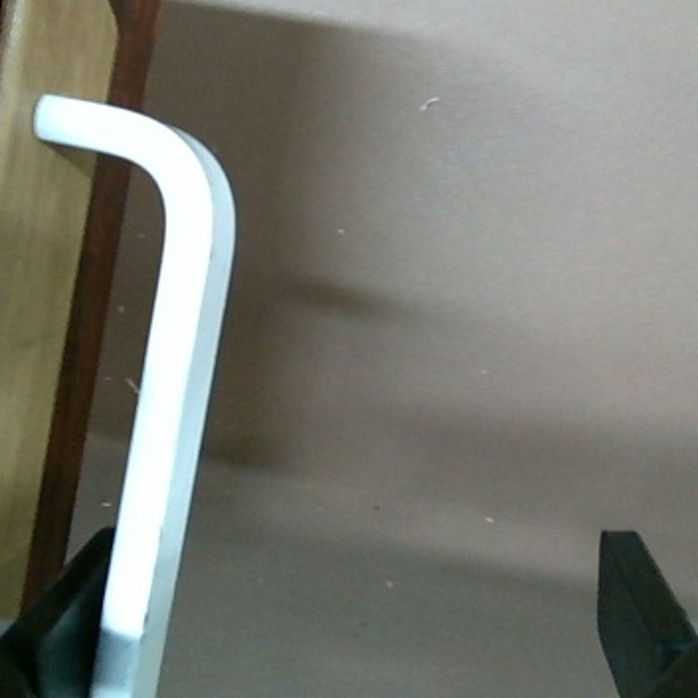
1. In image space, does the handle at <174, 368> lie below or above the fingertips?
Above.
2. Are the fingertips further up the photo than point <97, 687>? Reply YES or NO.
YES.
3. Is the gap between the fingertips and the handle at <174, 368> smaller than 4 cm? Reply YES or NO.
NO.
